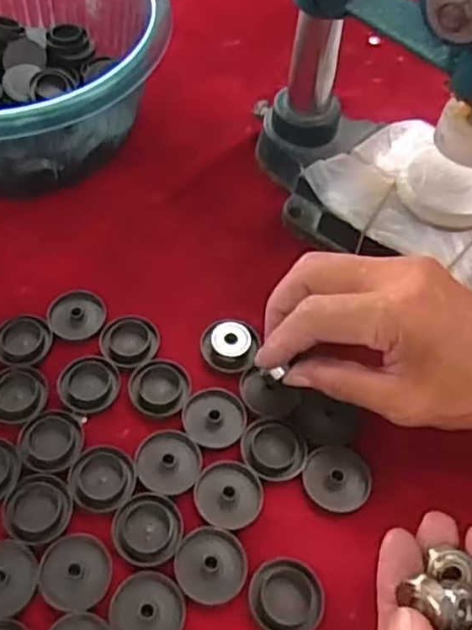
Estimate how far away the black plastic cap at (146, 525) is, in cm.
30.8
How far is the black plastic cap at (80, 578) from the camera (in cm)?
29.7
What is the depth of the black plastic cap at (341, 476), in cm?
32.4
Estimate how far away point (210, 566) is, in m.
0.30
